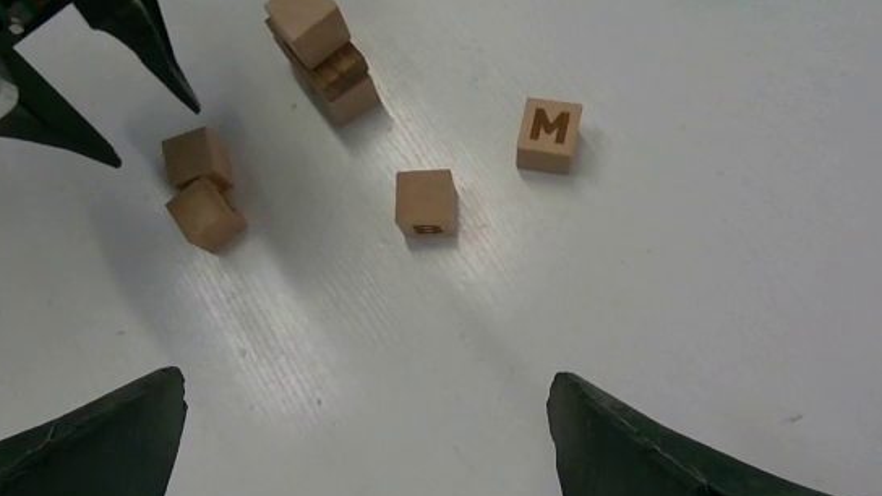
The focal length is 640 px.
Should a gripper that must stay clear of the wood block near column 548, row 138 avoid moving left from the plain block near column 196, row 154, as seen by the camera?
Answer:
no
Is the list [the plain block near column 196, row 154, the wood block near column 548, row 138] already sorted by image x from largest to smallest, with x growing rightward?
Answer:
no
